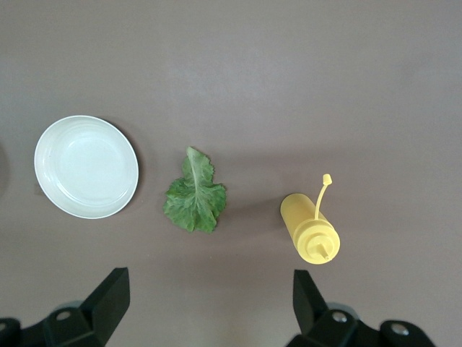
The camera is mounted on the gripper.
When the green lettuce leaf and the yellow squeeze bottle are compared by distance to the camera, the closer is the yellow squeeze bottle.
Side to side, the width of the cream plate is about 20 centimetres.
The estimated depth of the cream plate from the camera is 54 centimetres.
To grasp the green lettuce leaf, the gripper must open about 11 centimetres.
